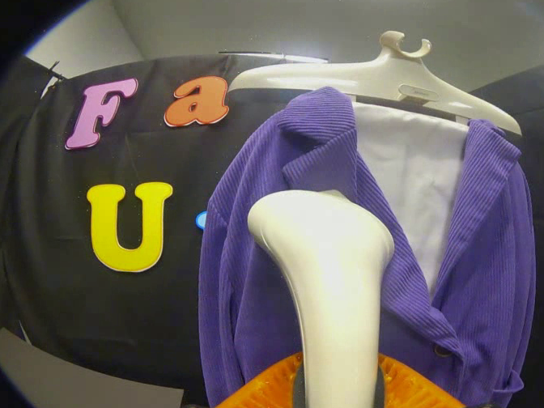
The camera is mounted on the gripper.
Give me the depth of the purple corduroy jacket at 478,278. (Unit: m) approx. 0.169 m
Which one is closer up, the surface at 162,336 or the cream-white garment steamer at 332,310? the cream-white garment steamer at 332,310
What's the distance from my viewpoint to the surface at 412,317 in m? approx. 0.148 m
Estimate how far from the lens the surface at 390,155 is. (Unit: m) approx. 0.212 m
Give the depth of the surface at 163,186 relative to the camera. (Unit: m) approx. 0.790 m
